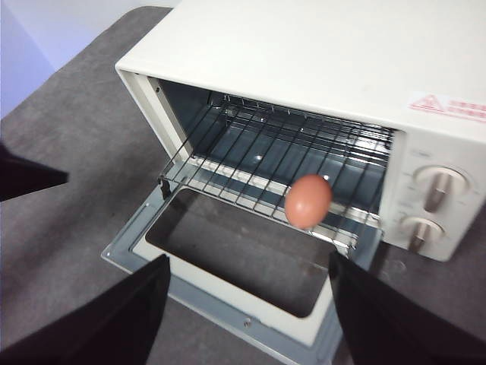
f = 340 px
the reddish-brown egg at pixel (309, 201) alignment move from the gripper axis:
Right 6.0 cm; down 7.0 cm.
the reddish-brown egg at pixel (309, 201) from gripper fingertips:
22.6 cm.
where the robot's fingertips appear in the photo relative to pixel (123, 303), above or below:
Above.
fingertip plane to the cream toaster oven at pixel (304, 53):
22.0 cm.
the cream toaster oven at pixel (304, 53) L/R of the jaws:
Right.
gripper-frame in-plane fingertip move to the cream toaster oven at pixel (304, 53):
Right 4.8 cm; up 6.8 cm.
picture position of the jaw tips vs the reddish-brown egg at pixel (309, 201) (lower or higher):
Lower.
